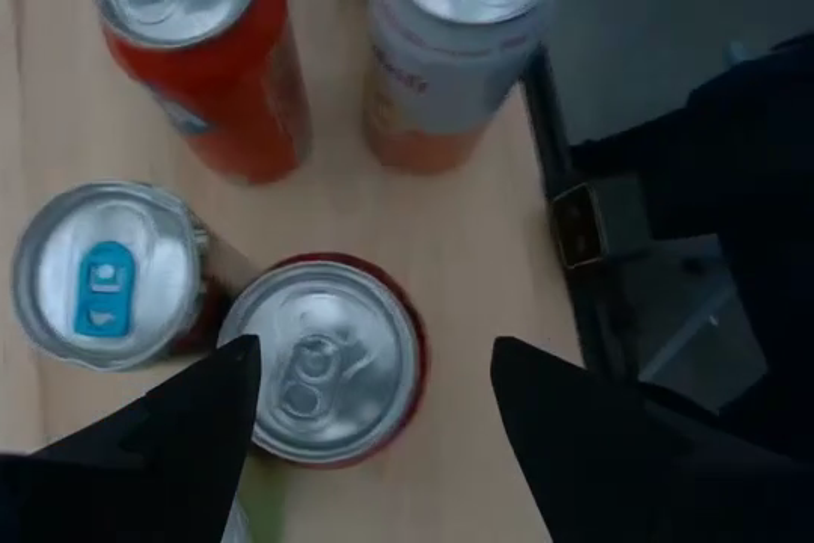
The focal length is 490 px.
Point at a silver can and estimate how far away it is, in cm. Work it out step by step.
Location: (335, 323)
Edges: (294, 259), (362, 457)
Size in pixels = sqrt((362 - 294)**2 + (457 - 259)**2) = 209 px
Real size ~ 5.6 cm
Distance = focal length * real size / size in pixels = 490 * 5.6 / 209 = 13.1 cm
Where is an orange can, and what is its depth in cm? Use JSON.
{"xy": [207, 50], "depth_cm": 15.4}
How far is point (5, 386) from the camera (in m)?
0.30
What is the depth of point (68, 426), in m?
0.30
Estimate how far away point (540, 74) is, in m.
0.32
